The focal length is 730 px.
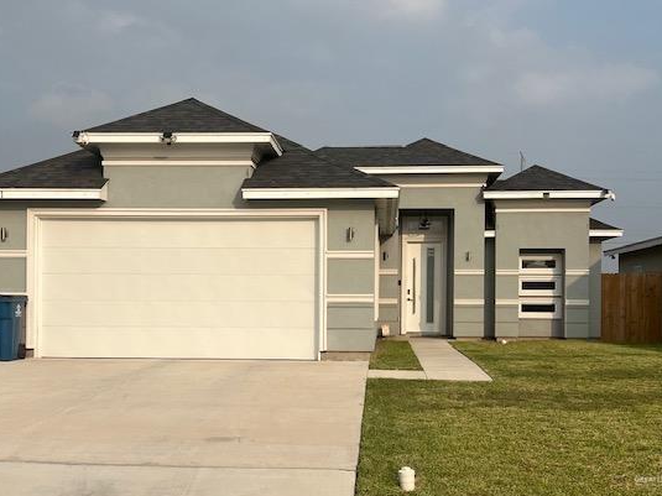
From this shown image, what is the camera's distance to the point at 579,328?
1784 centimetres

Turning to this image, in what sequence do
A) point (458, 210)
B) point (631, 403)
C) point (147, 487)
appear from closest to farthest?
1. point (147, 487)
2. point (631, 403)
3. point (458, 210)

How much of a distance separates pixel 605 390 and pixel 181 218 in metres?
7.39

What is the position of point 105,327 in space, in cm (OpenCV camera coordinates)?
(-398, 140, 1274)

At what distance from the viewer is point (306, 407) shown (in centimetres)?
827

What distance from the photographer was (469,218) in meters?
17.7

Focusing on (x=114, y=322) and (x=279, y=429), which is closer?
(x=279, y=429)

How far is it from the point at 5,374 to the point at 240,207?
15.2ft

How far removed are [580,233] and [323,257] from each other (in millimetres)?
8100

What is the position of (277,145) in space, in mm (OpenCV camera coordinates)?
(-983, -1896, 13414)

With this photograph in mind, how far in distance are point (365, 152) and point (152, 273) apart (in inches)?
299

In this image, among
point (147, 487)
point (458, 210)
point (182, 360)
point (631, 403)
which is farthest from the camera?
point (458, 210)

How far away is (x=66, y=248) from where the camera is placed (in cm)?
1283

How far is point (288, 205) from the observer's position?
1264 cm

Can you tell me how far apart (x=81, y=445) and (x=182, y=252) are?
262 inches

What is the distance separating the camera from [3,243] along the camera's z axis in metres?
12.7

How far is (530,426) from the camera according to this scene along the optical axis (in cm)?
722

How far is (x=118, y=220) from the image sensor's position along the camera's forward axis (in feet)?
42.2

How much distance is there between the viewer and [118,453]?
615cm

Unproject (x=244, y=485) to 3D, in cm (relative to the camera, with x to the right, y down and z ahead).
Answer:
(-64, 176, 538)

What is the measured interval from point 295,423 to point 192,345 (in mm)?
5650

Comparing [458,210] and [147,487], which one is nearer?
[147,487]

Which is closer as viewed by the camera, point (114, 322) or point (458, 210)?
point (114, 322)
